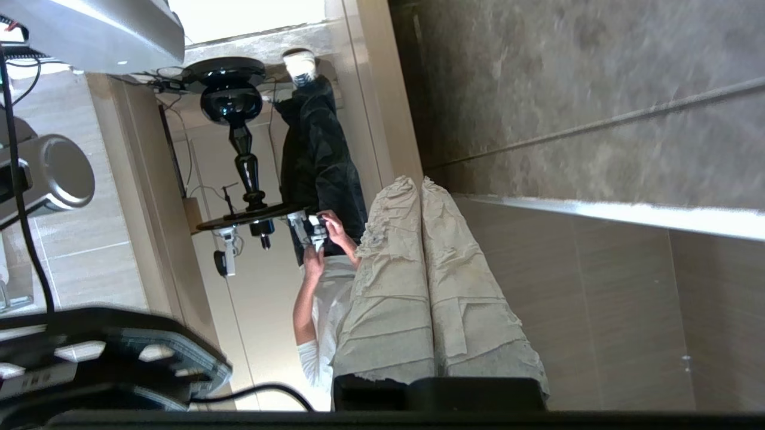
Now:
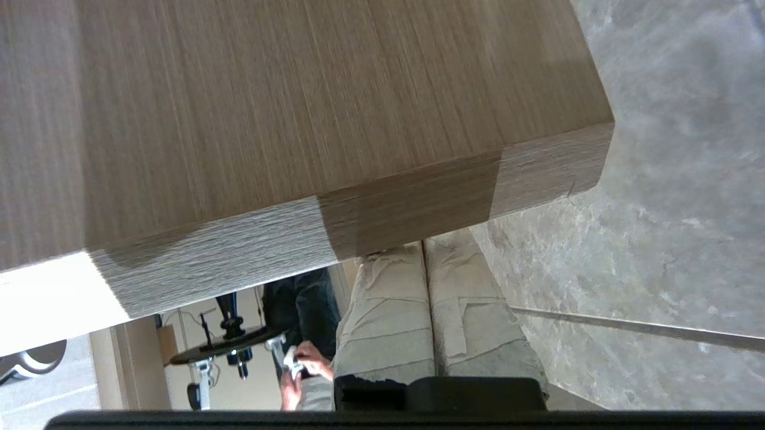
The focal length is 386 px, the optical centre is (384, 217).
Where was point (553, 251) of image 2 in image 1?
[688, 13]
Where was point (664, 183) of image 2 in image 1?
out of view
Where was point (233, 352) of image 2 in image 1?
[256, 222]
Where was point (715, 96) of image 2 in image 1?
out of view
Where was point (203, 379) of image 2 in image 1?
[228, 248]
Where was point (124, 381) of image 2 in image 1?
[156, 242]
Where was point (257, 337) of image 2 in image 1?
[279, 211]
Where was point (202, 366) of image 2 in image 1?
[226, 236]
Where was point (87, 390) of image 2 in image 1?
[123, 245]
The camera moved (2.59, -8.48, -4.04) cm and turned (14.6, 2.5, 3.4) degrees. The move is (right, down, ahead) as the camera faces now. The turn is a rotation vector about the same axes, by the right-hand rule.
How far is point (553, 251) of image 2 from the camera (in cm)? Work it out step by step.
In image 1: (688, 13)
Lens distortion: small
Corrected for the turn = (688, 13) rotated by (-14.6, -2.5, -3.4) degrees = (627, 116)
Parallax in y = 116 − 251 = -135 px
Pixels from centre = 116 − 217 = -101 px
Depth = (focal length × move down − pixels from centre × move ahead) ÷ parallax = (386 × (-8.48) − (-101) × (-4.04)) ÷ (-135) = (-3273.28 − 408.04) ÷ (-135) = -3681.32 ÷ (-135) = 27.3 cm
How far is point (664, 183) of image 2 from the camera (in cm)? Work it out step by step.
In image 1: out of view, so can't triangulate
Depth ≈ 16.7 cm
